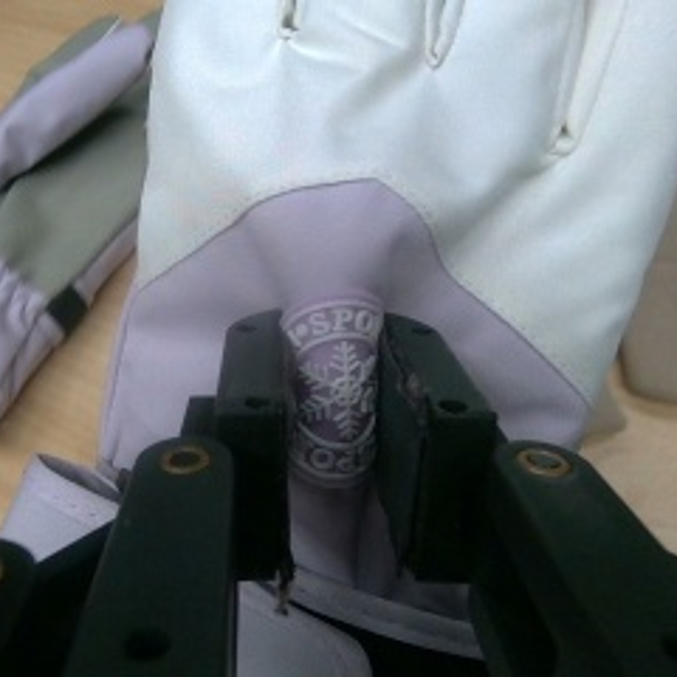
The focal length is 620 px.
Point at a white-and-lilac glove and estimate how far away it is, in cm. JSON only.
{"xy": [416, 162], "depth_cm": 10.1}
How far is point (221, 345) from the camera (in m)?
0.125
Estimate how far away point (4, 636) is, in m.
0.050
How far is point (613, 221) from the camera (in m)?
0.112
